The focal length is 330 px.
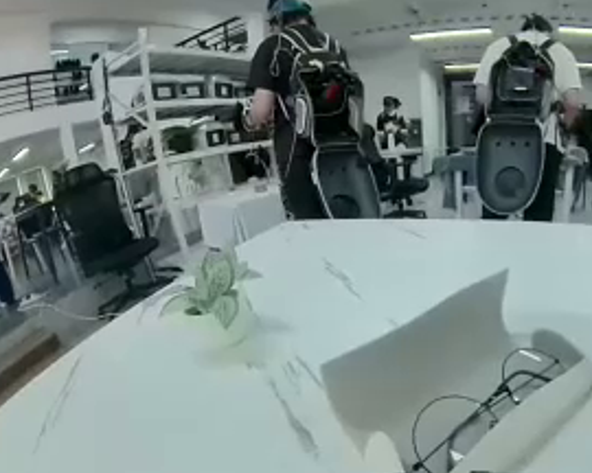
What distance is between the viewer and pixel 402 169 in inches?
154.79

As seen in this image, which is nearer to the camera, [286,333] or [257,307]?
[286,333]

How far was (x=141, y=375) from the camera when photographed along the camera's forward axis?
0.33 meters

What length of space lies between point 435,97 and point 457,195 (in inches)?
152.73

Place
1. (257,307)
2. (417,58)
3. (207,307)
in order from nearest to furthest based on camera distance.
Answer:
(207,307)
(257,307)
(417,58)

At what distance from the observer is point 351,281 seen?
0.42m

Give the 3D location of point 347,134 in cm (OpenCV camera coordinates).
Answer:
(22.0, -48.2, 159.2)

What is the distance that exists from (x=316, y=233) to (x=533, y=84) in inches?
51.34

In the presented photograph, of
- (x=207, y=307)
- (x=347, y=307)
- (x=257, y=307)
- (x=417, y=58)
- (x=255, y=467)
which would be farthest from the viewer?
(x=417, y=58)

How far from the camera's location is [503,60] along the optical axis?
4.159ft

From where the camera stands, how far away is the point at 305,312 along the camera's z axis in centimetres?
36.7

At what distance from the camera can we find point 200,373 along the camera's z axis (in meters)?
0.31

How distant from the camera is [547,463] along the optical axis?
0.365 feet

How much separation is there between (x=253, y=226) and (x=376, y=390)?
2017 millimetres

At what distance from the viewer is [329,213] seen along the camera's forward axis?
5.178ft

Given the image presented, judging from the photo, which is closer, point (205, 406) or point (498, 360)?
point (498, 360)

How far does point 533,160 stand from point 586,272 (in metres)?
1.16

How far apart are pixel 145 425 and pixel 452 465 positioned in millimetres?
240

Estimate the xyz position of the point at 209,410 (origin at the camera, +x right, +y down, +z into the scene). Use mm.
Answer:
(-76, 130, 251)

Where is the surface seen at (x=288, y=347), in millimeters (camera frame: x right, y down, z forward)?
(-11, 101, 309)

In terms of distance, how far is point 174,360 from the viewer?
0.34 metres

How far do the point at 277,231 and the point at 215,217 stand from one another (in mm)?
1661

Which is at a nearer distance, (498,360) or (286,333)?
(498,360)
